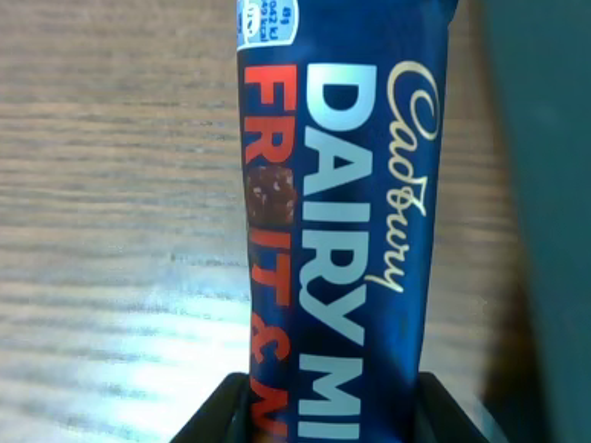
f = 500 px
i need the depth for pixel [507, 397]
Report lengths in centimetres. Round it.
20 cm.
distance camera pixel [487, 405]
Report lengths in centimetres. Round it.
20 cm.
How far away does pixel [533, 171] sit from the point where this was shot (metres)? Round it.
0.15 m.
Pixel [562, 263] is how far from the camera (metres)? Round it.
0.14 m.
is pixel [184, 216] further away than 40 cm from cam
No.
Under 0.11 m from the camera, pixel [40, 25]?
No.
